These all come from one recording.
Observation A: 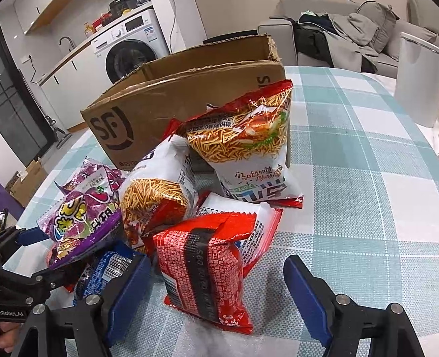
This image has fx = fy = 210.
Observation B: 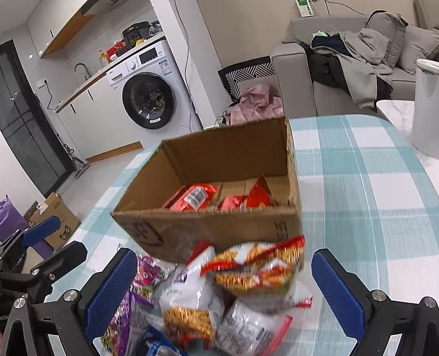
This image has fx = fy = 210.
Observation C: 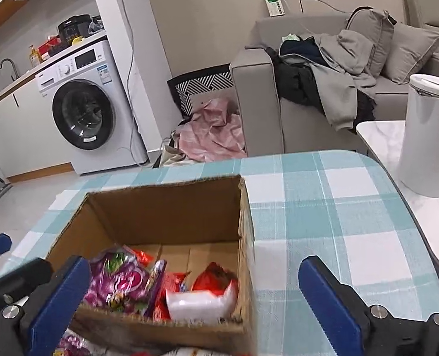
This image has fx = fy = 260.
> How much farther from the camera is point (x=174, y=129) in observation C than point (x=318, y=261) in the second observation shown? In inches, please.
74.2 inches
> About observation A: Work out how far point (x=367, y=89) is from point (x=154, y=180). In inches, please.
16.4 inches
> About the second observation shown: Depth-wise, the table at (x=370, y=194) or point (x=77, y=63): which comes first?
the table at (x=370, y=194)
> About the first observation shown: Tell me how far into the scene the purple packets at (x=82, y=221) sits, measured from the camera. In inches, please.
5.0 inches
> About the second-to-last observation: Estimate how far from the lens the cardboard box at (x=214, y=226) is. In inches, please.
7.0 inches
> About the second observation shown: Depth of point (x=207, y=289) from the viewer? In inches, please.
6.5 inches
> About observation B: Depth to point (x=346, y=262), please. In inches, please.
7.5 inches
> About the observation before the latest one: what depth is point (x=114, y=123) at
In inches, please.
77.4 inches
